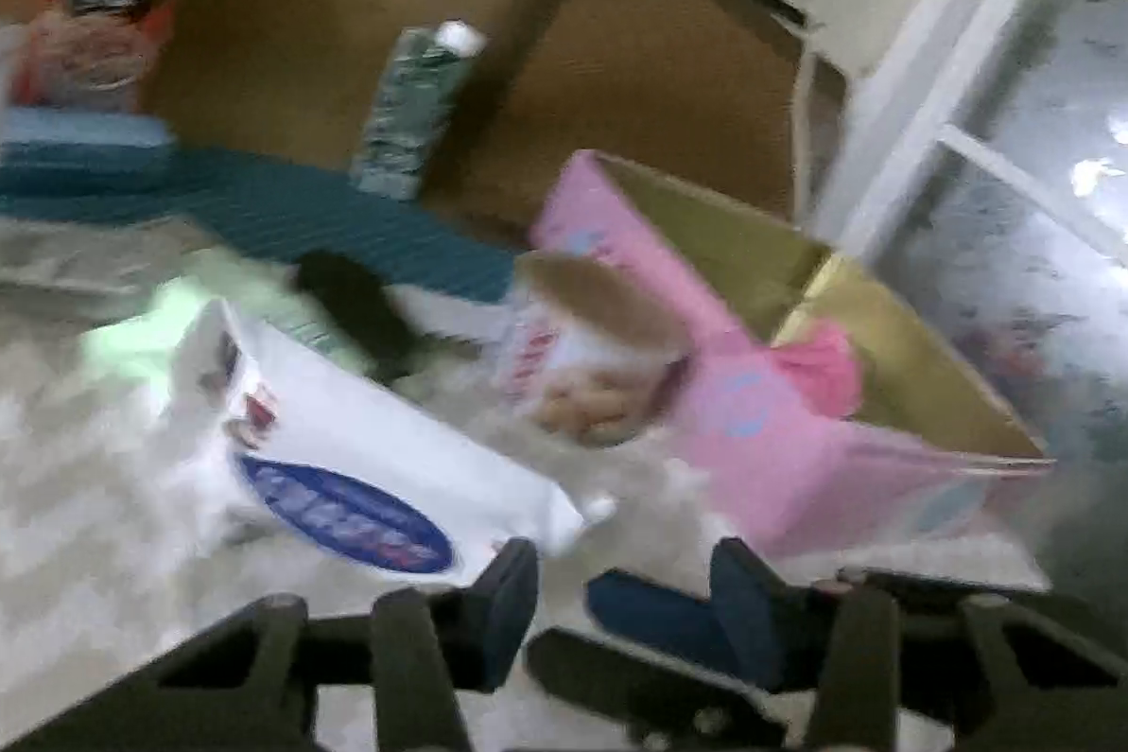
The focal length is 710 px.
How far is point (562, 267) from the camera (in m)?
0.32
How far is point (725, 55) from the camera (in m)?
0.56
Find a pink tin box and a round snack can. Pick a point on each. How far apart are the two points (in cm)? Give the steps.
Pink tin box: at (806, 477), depth ≈ 28.5 cm
Round snack can: at (590, 349), depth ≈ 28.7 cm
Gap in the image plane ≈ 10.3 cm
Depth gap = 28.7 − 28.5 = 0.2 cm
Distance = √(gap in the image plane² + depth gap²) = √(10.3² + 0.2²) = 10.3 cm
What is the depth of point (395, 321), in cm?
29.5
